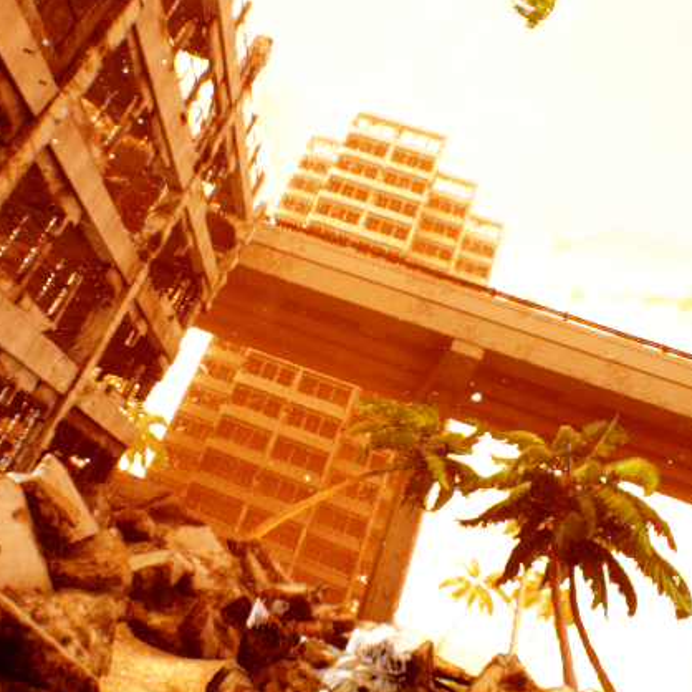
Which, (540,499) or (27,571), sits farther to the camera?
(540,499)

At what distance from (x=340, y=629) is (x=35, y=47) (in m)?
11.9

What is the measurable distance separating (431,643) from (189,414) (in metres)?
44.2

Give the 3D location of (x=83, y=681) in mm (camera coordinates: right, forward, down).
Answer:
(-2435, 4622, 3107)

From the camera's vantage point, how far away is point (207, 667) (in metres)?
7.44

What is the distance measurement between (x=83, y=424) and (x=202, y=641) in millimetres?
6709

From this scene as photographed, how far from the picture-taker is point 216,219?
19.9 metres

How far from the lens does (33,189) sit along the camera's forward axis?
10.1 meters

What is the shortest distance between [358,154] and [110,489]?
162ft

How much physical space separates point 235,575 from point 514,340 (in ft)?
68.9

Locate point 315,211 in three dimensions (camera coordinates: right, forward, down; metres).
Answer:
(-3.21, 52.60, -13.21)

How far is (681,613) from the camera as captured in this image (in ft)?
63.6

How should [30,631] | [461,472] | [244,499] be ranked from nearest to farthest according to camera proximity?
[30,631] → [461,472] → [244,499]

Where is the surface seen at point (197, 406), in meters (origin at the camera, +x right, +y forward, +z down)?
(-14.00, 48.51, 5.71)

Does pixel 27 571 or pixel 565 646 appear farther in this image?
pixel 565 646

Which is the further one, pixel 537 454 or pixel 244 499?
pixel 244 499

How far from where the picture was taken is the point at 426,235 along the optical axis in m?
58.5

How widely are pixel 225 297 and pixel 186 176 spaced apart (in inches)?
799

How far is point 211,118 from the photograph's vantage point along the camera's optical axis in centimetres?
1480

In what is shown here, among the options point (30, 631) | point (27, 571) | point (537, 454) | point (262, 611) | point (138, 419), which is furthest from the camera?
point (138, 419)

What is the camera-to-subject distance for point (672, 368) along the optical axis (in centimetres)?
2873

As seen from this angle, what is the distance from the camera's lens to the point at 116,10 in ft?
29.6

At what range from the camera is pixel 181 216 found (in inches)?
562
